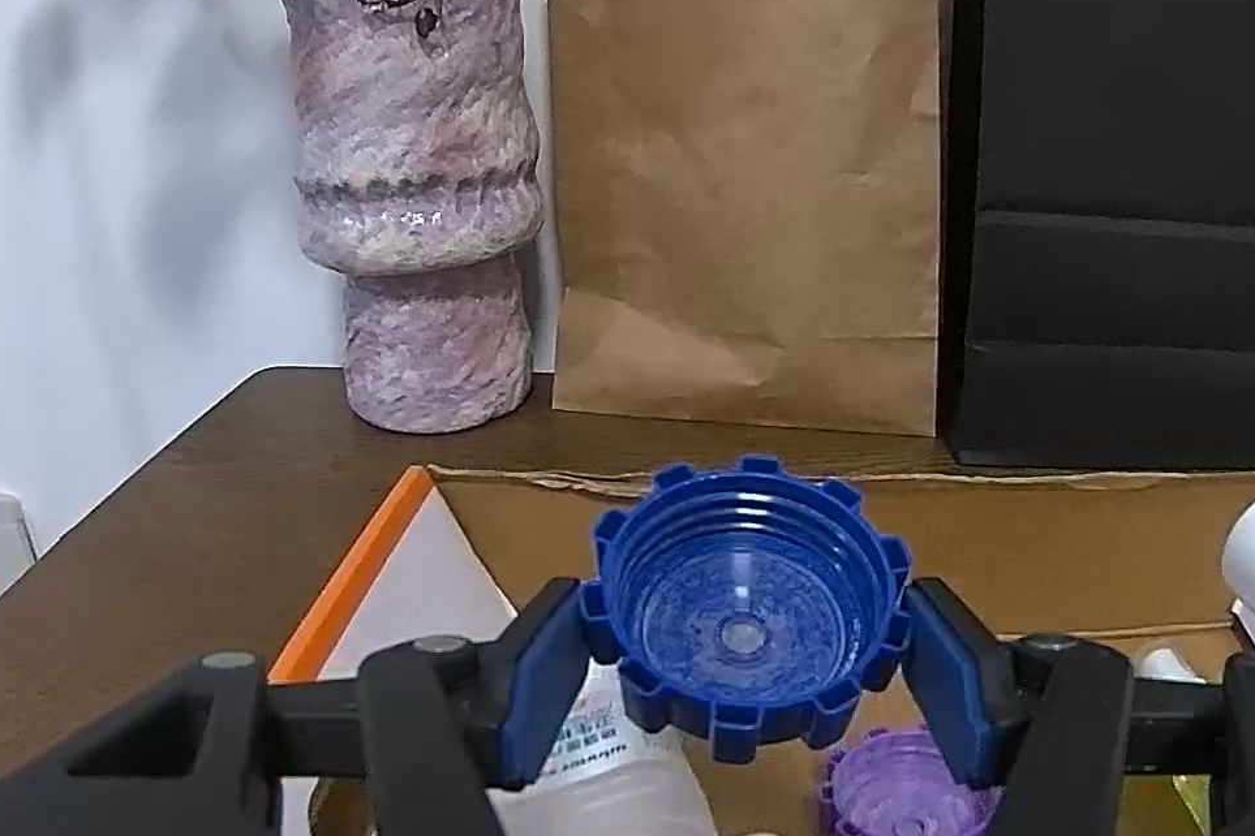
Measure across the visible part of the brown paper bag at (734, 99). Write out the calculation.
Real size ≈ 20.6 cm
Endpoints: (553, 101), (936, 97)
Size in the image = √((936 - 553)² + (101 - 97)²) = 383 px
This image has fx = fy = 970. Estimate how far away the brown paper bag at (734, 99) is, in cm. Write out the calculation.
Distance = focal length · real size / size in the image = 970 · 20.6 / 383 = 52.2 cm
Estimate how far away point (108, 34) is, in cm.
55.3
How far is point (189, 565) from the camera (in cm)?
38.1
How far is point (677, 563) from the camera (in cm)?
16.0
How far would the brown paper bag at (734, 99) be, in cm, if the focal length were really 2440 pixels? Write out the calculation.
Distance = focal length · real size / size in the image = 2440 · 20.6 / 383 = 131.2 cm
